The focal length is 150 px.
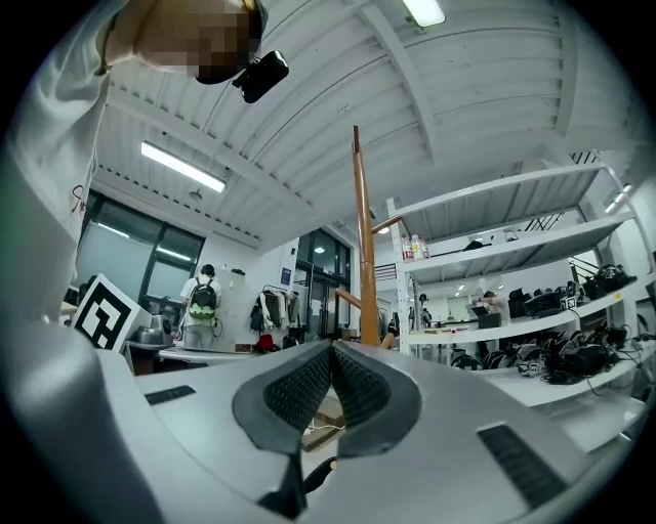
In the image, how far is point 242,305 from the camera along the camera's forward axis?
3055mm

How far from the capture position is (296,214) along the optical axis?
8.828ft

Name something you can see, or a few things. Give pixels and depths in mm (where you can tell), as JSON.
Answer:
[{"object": "black strap", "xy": [313, 479]}, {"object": "rack pole", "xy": [363, 246], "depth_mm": 333}]

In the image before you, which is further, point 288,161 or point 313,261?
point 313,261

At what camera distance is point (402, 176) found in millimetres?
1684

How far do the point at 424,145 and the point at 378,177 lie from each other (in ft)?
2.303

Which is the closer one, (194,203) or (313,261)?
(194,203)

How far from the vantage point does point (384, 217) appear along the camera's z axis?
573.0 centimetres

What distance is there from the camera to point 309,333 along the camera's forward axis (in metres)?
4.859

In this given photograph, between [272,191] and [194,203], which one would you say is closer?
[272,191]

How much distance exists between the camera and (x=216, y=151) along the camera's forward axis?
133.0 cm

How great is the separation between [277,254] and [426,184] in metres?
3.600

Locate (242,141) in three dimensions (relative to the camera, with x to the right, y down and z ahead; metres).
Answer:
(-1.035, -1.442, 1.397)

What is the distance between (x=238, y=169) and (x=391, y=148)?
6.054 ft

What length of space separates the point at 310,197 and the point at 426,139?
68.86 inches

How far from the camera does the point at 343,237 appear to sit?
688.4 centimetres

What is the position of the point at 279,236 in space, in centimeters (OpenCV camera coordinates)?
(-104.9, -55.3, 307.6)

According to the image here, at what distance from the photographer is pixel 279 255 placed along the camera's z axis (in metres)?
4.040
